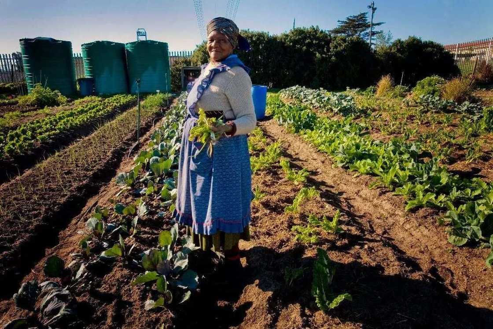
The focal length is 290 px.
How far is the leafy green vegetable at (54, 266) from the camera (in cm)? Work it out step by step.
Edges: (54, 255), (54, 277)
True size ≈ 16.9 cm
Size in the image = 277 − 255 = 22 px
Distance from the camera = focal length × true size / size in the image = 290 × 16.9 / 22 = 222.8 cm
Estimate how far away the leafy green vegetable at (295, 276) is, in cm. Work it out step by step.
Edges: (284, 275), (303, 275)
True size ≈ 14.4 cm
Size in the image = 303 − 284 = 19 px
Distance from the camera = focal length × true size / size in the image = 290 × 14.4 / 19 = 219.8 cm
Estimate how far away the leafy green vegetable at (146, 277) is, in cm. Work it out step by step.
Edges: (132, 283), (160, 275)
True size ≈ 20.7 cm
Size in the image = √((160 − 132)² + (283 − 275)²) = 29 px
Distance from the camera = focal length × true size / size in the image = 290 × 20.7 / 29 = 207.0 cm
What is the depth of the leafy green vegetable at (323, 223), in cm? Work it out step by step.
Edges: (307, 220), (339, 220)
True size ≈ 31.0 cm
Size in the image = 339 − 307 = 32 px
Distance from the camera = focal length × true size / size in the image = 290 × 31.0 / 32 = 280.9 cm
